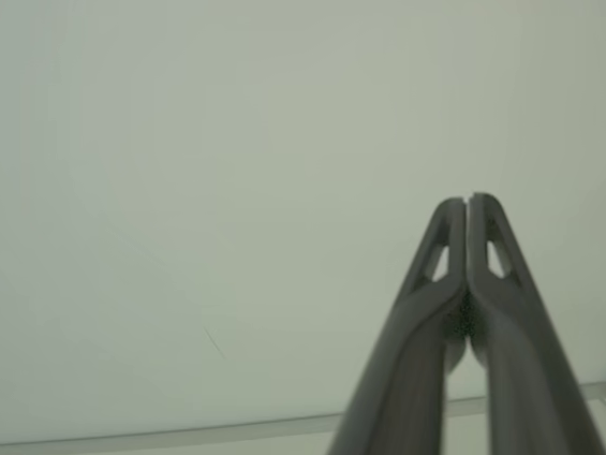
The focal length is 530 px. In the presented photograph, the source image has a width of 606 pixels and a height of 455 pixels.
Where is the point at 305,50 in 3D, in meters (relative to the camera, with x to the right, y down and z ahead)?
(0.001, -0.176, 0.541)

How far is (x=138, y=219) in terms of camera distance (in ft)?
2.30

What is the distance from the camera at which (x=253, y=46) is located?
545 mm

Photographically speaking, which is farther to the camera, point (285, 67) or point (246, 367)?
point (246, 367)

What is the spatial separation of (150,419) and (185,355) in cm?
17.0

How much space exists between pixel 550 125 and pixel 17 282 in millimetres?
691

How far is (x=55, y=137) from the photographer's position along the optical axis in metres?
0.64

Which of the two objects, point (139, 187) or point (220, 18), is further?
point (139, 187)

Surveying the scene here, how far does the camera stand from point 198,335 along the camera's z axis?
82.7 cm

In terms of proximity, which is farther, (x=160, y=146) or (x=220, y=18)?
(x=160, y=146)

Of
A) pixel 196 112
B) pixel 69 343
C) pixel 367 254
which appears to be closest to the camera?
pixel 196 112

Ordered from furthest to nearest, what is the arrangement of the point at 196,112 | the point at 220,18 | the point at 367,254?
1. the point at 367,254
2. the point at 196,112
3. the point at 220,18

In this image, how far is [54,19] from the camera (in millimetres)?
553

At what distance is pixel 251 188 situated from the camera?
25.82 inches

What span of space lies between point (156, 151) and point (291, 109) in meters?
0.16

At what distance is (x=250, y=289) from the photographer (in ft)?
2.50

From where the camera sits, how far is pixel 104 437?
3.251 feet

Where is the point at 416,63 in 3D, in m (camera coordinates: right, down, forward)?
(0.114, -0.168, 0.534)

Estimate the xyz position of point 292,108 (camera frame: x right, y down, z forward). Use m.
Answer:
(-0.011, -0.126, 0.585)

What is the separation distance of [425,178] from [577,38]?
0.764ft

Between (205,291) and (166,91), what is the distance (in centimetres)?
28.8

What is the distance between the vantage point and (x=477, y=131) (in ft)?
1.89

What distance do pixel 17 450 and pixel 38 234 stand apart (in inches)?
18.65
